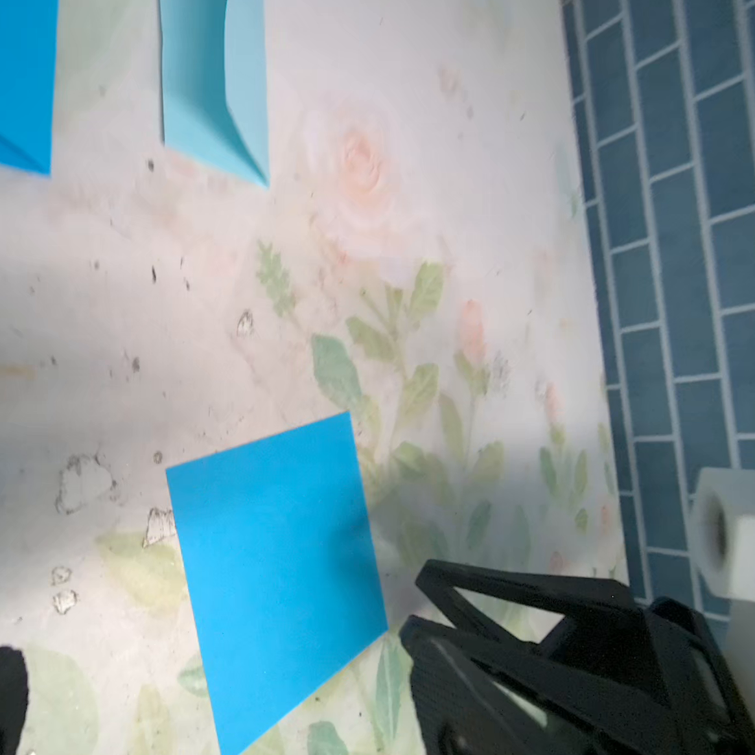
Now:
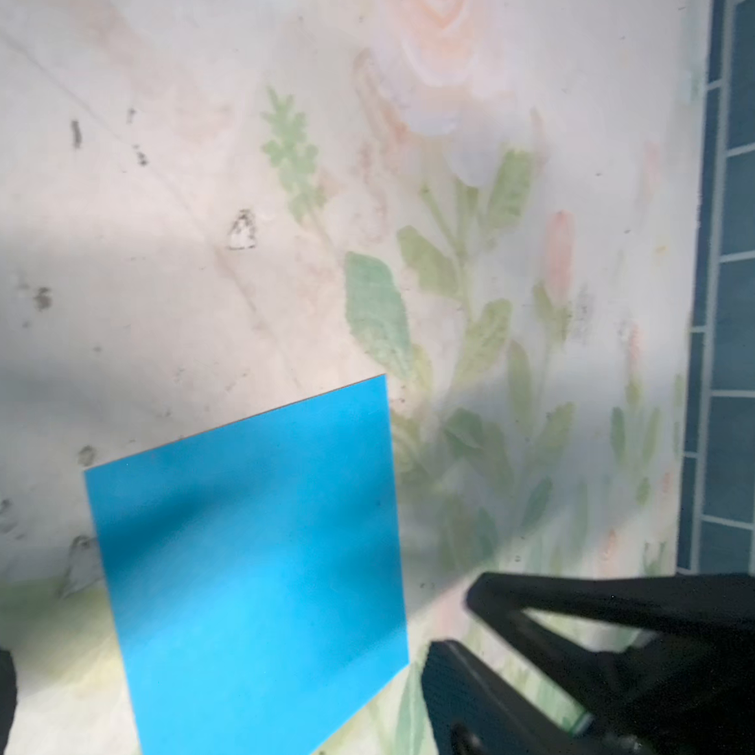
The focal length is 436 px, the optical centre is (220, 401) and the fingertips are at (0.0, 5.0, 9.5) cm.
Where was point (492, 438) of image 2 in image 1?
[433, 465]
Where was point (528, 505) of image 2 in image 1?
[471, 521]
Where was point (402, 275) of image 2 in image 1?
[351, 347]
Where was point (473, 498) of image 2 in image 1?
[422, 510]
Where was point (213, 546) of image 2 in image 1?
[239, 524]
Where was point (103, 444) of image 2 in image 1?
[167, 451]
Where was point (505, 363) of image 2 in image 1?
[437, 409]
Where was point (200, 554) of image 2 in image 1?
[231, 528]
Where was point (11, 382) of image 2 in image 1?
[119, 411]
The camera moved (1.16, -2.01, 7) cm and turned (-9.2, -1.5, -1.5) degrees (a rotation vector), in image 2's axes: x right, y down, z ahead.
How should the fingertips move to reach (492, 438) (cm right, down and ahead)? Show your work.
Same point in image 1: (433, 465)
Lens distortion: small
Without the rotation = (433, 465) rotated by (9.2, 1.5, 1.5) degrees = (444, 401)
Disparity in x = 444 - 492 = -48 px
Pixels from centre = 444 - 220 = 224 px
Depth = (focal length * move right - pixels from centre * move ahead) / disparity = (436 * 1.16 - 224 * 7) / (-48) = (505.76 - 1568) / (-48) = -1062.24 / (-48) = 22.1 cm
Right of the camera: about 13.8 cm
Down from the camera: about 1.7 cm
Offset = (right, down, depth) - fingertips = (13.8, 1.7, 22.1) - (0.0, 5.0, 9.5) = (13.8, -3.3, 12.6) cm
Between the fingers? no
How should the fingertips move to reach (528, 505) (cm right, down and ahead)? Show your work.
Same point in image 1: (471, 521)
Lens distortion: small
Without the rotation = (471, 521) rotated by (9.2, 1.5, 1.5) degrees = (476, 456)
Disparity in x = 476 - 528 = -52 px
Pixels from centre = 476 - 220 = 256 px
Depth = (focal length * move right - pixels from centre * move ahead) / disparity = (436 * 1.16 - 256 * 7) / (-52) = (505.76 - 1792) / (-52) = -1286.24 / (-52) = 24.7 cm
Right of the camera: about 17.5 cm
Down from the camera: about 5.5 cm
Offset = (right, down, depth) - fingertips = (17.5, 5.5, 24.7) - (0.0, 5.0, 9.5) = (17.5, 0.5, 15.2) cm
Between the fingers? no
